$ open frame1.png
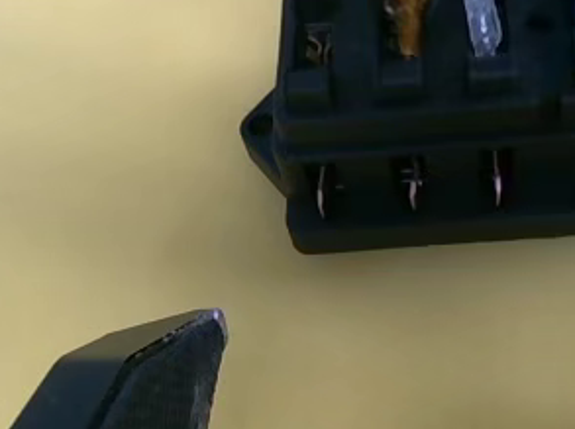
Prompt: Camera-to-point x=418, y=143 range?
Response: 12.8 cm

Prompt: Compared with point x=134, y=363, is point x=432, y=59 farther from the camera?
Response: yep

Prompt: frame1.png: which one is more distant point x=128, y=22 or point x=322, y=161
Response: point x=128, y=22

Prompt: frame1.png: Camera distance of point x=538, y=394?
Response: 12.6 cm

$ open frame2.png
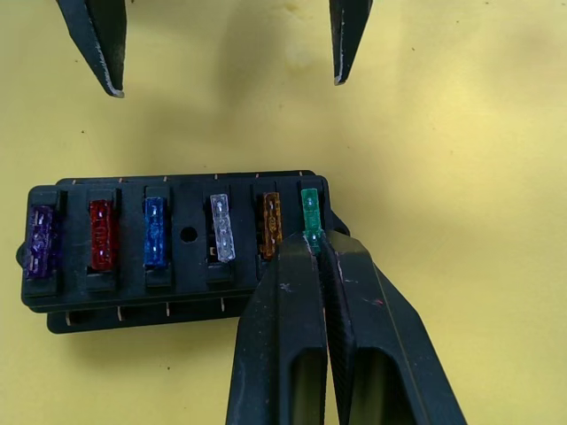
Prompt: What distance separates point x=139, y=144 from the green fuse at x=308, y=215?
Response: 8.2 cm

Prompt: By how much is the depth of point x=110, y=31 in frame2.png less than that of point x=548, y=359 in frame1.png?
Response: 2.2 cm

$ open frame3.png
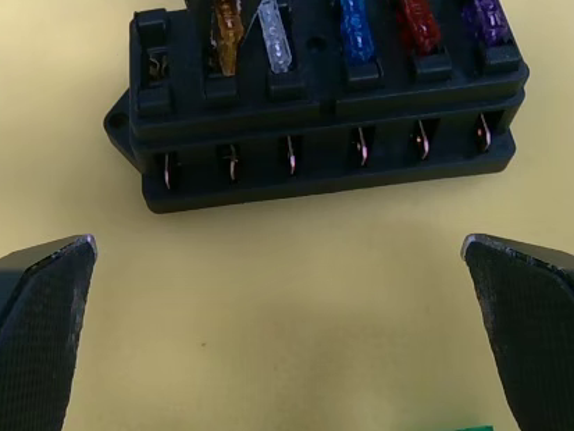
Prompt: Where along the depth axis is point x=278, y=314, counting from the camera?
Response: 13.3 cm

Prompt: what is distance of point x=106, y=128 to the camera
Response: 14.6 cm

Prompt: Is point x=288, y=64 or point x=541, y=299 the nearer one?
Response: point x=541, y=299

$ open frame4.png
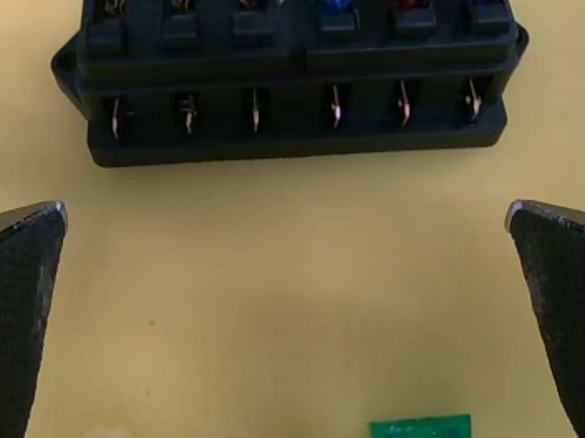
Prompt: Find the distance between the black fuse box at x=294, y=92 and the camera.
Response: 13.7 cm

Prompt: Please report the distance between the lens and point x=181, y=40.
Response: 12.9 cm

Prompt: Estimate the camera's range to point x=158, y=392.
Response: 13.2 cm

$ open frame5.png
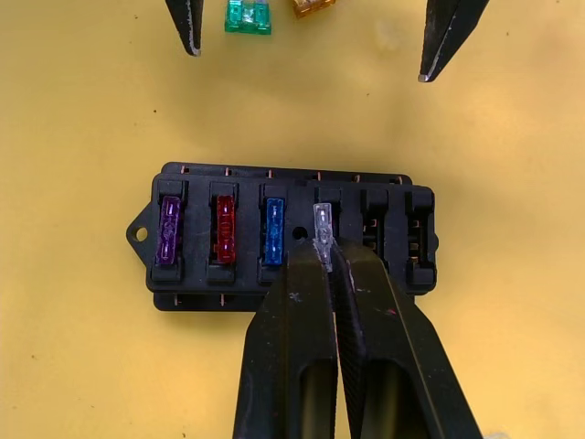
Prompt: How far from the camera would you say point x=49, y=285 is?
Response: 12.1 cm

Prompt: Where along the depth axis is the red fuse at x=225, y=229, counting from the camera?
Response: 10.4 cm

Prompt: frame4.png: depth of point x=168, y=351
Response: 13.5 cm

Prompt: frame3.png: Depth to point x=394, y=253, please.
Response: 14.2 cm

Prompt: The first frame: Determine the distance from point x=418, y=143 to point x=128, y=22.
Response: 9.6 cm

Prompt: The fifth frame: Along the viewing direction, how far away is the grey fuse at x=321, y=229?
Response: 10.7 cm

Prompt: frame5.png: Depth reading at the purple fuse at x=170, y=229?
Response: 10.3 cm

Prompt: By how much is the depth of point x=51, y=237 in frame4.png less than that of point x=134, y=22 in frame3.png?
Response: 3.8 cm

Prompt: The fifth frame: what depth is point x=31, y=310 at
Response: 11.9 cm

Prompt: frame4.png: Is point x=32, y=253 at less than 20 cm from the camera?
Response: yep

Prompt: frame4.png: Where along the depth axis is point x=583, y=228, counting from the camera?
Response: 8.7 cm

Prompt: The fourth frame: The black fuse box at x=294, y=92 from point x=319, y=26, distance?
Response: 1.4 cm

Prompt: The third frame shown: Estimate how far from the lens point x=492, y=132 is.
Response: 14.1 cm

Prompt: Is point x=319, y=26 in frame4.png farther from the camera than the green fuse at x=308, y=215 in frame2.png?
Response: yep

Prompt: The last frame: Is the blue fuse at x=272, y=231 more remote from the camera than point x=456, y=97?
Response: nope

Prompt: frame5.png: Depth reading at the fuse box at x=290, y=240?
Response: 10.8 cm

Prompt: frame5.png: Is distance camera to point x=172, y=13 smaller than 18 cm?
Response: yep

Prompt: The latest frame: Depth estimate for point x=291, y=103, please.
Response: 14.1 cm

